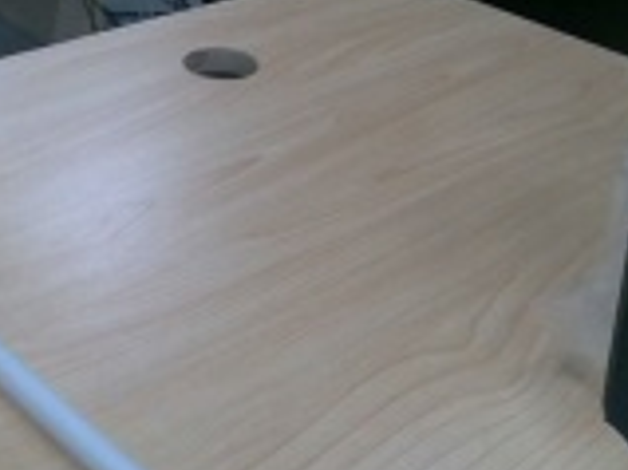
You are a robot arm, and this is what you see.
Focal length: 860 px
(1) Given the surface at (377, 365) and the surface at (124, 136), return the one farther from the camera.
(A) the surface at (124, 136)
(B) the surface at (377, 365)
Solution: A
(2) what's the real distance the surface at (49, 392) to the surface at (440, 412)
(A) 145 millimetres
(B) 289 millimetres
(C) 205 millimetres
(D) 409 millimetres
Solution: A
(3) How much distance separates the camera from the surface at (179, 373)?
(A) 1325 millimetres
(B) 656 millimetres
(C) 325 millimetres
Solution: C
